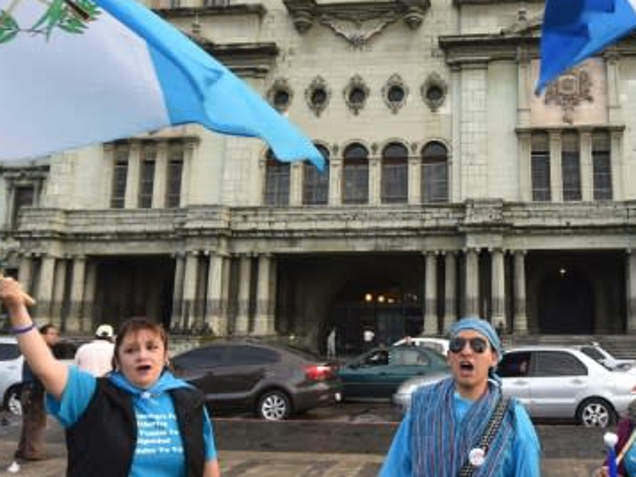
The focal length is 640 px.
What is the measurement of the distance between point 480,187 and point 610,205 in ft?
17.3

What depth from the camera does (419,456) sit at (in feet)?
9.01

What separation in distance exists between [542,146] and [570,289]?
658cm

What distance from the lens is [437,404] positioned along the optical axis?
9.28ft

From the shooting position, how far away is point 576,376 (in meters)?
11.5

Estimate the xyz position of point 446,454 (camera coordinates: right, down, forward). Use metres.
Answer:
(0.54, 0.91, 2.66)

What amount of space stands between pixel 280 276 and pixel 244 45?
1030 centimetres

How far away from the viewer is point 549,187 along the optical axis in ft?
82.5

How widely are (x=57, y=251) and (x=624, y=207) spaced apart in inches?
926

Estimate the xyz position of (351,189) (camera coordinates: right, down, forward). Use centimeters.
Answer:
(157, -213, 2795)

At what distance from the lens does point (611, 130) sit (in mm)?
24423

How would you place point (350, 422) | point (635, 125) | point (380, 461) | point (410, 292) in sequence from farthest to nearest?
1. point (410, 292)
2. point (635, 125)
3. point (350, 422)
4. point (380, 461)

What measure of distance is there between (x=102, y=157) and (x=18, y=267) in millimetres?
7112

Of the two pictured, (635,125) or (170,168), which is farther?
(170,168)

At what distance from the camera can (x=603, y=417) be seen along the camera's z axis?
11.3 metres

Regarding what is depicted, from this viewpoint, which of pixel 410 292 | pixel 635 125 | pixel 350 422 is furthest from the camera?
pixel 410 292

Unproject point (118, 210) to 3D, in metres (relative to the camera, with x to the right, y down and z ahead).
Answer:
(-8.15, -1.23, 29.94)

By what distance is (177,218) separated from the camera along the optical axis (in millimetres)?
29023

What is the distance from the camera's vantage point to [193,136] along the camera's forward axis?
29.9m

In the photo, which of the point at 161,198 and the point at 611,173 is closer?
the point at 611,173

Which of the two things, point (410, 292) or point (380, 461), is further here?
point (410, 292)

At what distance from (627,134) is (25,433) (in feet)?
75.7

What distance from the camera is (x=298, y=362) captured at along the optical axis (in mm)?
13818
